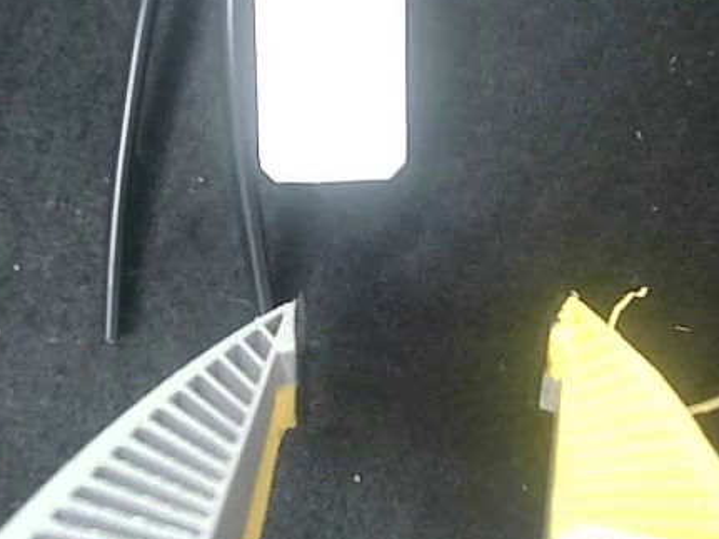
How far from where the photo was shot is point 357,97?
4.18 inches

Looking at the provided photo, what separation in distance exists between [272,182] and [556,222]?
52 millimetres

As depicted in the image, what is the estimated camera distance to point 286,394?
11.2 cm

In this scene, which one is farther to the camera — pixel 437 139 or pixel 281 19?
pixel 437 139

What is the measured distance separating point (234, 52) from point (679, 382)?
10.0cm

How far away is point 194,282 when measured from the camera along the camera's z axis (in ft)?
0.46

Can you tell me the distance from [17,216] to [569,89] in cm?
10.2

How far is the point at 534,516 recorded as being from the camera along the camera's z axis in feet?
0.48

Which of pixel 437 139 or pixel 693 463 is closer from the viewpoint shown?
pixel 693 463

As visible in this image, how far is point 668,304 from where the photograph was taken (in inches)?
5.48

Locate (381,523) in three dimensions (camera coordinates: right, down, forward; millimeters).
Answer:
(4, 48, 147)

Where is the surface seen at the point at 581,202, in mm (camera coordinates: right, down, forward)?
(40, -12, 136)

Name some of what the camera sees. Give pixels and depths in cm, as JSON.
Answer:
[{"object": "white rectangular block", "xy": [329, 4], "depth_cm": 10.4}]

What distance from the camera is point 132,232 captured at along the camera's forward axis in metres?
0.14

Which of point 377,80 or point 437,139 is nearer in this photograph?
point 377,80

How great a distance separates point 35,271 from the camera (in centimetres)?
14.2

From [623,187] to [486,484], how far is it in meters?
0.06

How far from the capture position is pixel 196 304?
0.465ft
